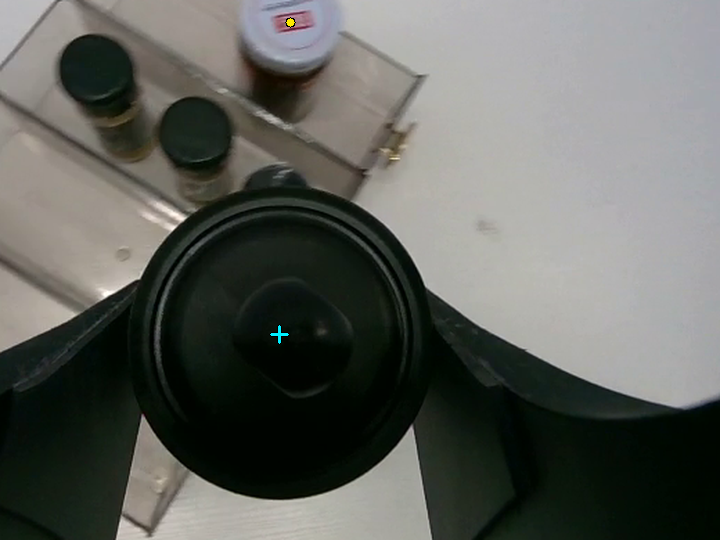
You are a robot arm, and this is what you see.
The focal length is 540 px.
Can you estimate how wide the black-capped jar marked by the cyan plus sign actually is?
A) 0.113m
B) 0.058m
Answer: B)
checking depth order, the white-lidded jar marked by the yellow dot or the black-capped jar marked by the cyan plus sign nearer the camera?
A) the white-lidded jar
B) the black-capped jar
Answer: B)
